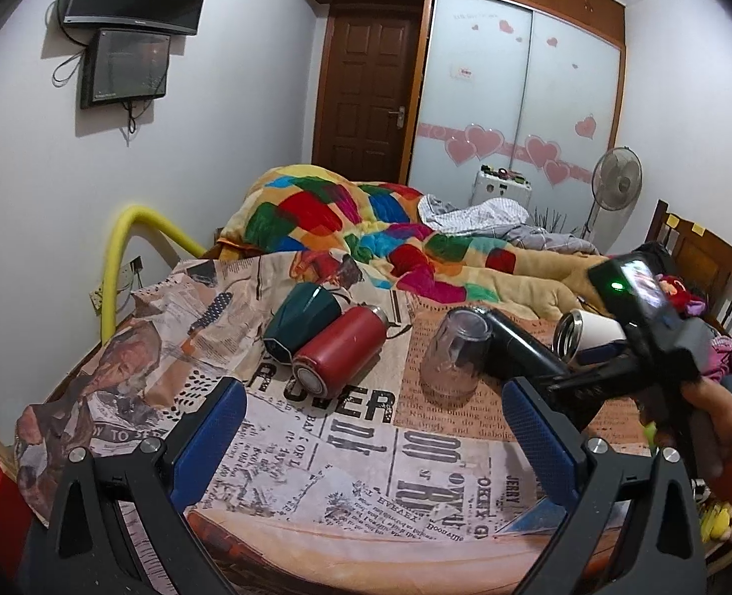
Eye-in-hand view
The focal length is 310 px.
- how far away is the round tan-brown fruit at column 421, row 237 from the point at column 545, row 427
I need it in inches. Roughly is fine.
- not found
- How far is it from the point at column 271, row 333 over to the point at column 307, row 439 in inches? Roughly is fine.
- 5 inches
